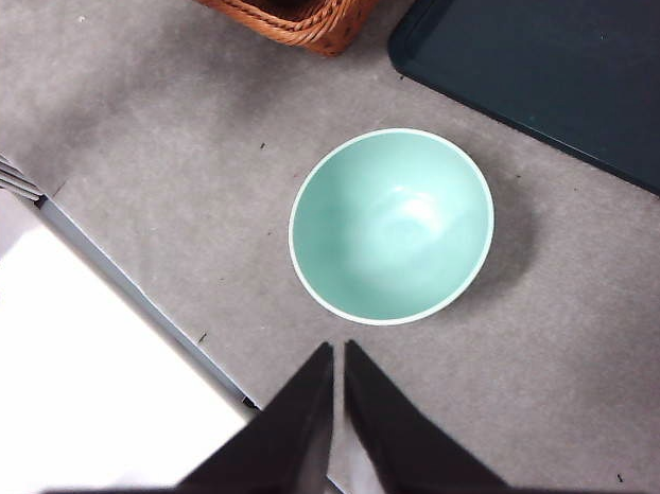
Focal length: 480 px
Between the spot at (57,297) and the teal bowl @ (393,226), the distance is 29.8 cm.
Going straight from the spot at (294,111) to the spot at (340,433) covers 24.6 cm.
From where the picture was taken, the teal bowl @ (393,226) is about 33.2 cm away.
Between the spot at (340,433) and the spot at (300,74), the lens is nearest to the spot at (340,433).
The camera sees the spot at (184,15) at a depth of 46.7 cm.
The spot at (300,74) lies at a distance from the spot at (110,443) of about 32.3 cm.
